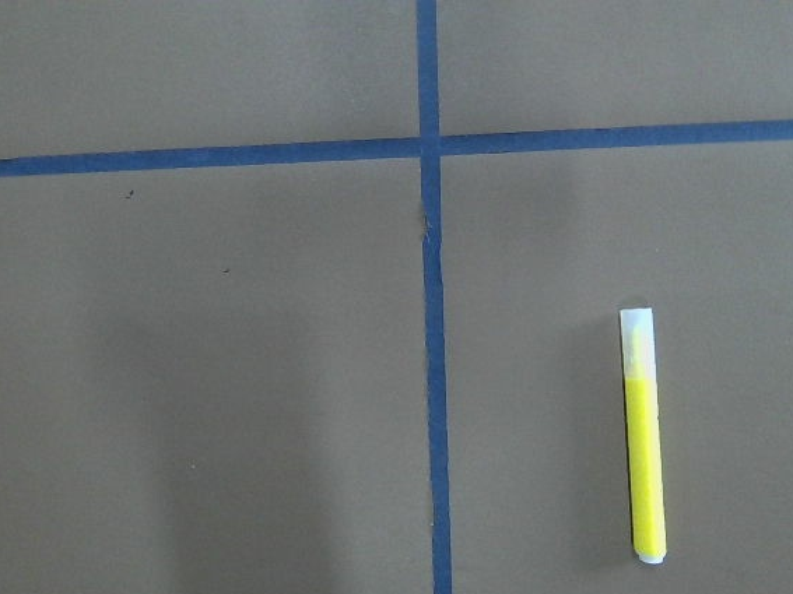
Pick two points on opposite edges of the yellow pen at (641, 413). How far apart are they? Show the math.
Real size ≈ 13.3 cm
Edge pixels: (636, 310), (650, 564)
Size in the image = √((650 − 636)² + (564 − 310)²) = 254 px
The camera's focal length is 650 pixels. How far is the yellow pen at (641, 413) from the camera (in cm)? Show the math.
Distance = focal length × real size ÷ size in the image = 650 × 13.3 ÷ 254 = 34.0 cm
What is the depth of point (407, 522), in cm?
34.9
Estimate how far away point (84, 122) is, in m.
0.342
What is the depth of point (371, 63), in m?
0.335
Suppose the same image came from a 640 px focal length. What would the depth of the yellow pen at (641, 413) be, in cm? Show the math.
Distance = focal length × real size ÷ size in the image = 640 × 13.3 ÷ 254 = 33.5 cm
